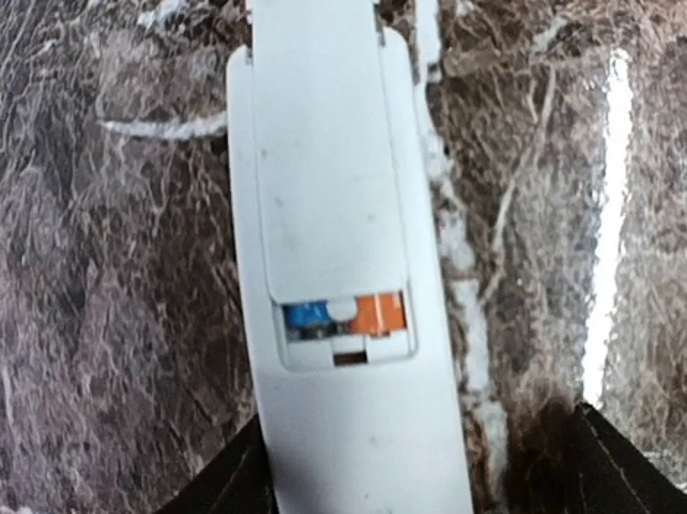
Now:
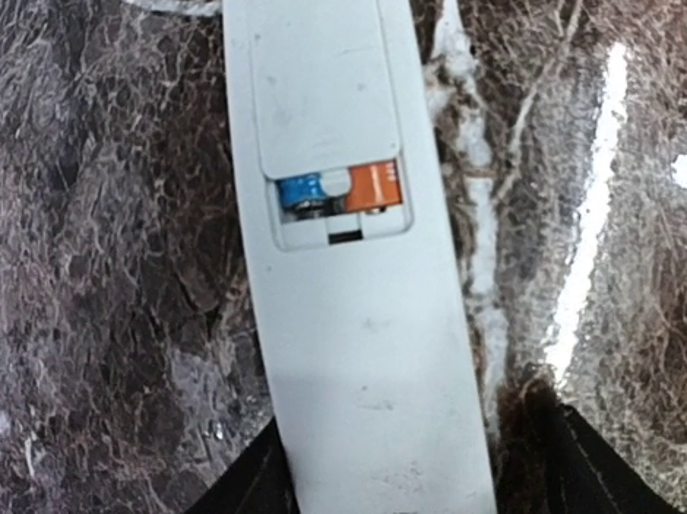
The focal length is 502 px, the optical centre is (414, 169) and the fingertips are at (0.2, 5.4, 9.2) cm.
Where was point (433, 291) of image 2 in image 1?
[435, 411]
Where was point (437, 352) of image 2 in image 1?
[437, 465]
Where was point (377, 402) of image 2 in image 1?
[379, 508]
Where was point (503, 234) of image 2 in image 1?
[493, 332]
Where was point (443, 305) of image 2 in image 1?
[444, 424]
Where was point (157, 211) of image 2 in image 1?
[163, 333]
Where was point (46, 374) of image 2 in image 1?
[82, 481]
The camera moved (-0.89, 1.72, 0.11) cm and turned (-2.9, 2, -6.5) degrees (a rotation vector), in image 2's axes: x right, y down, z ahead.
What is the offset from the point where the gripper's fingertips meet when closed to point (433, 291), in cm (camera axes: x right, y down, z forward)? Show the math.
Match in image 1: (435, 411)
Lens distortion: too large to triangulate
Depth by eye ≈ 7.9 cm
Right of the camera = (x - centre x) · depth / focal length = (433 - 414) · 7.9 / 502 = 0.3 cm
Down from the camera = (y - centre y) · depth / focal length = (291 - 169) · 7.9 / 502 = 1.9 cm
From the fingertips = (right, down, depth) - fingertips = (0.3, 1.9, 7.9) - (0.2, 5.4, 9.2) = (0.1, -3.5, -1.3) cm
Between the fingers? no
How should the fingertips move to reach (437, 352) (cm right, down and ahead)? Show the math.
Match in image 1: (437, 465)
Lens distortion: too large to triangulate
Depth by eye ≈ 7.8 cm
Right of the camera ≈ 0.4 cm
Down from the camera ≈ 3.0 cm
From the fingertips = (right, down, depth) - fingertips = (0.4, 3.0, 7.8) - (0.2, 5.4, 9.2) = (0.2, -2.4, -1.4) cm
Between the fingers? no
